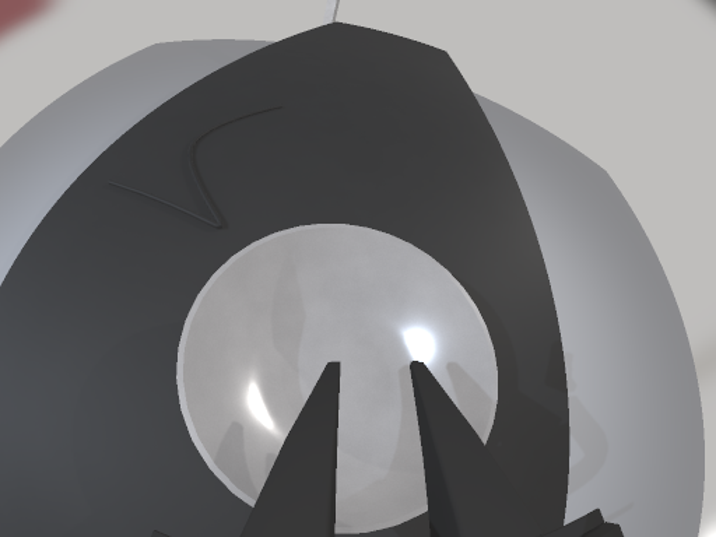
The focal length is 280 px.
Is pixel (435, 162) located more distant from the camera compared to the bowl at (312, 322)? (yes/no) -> yes
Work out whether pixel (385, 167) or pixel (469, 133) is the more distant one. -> pixel (469, 133)
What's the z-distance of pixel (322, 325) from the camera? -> 16.4 centimetres
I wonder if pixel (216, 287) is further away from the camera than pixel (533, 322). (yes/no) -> no
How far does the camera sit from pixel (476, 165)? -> 32.7 centimetres
